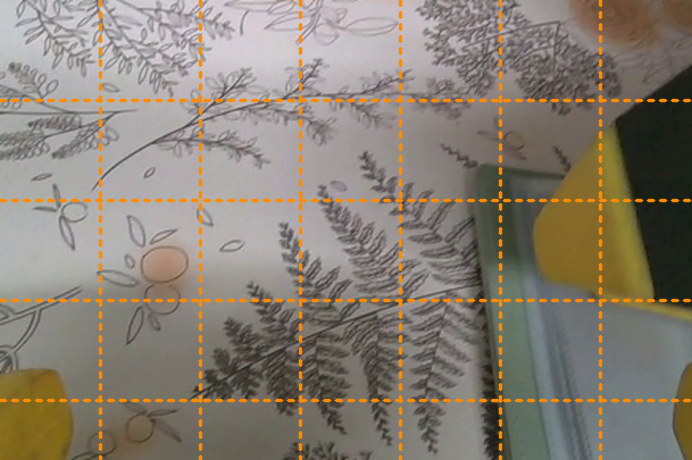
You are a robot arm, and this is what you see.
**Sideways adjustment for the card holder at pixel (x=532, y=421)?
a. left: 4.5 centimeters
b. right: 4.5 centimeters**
b

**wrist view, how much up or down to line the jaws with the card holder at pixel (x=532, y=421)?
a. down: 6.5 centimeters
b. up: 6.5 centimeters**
a

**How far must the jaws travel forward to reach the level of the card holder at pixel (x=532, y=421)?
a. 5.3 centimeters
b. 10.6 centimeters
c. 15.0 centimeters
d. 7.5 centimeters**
a

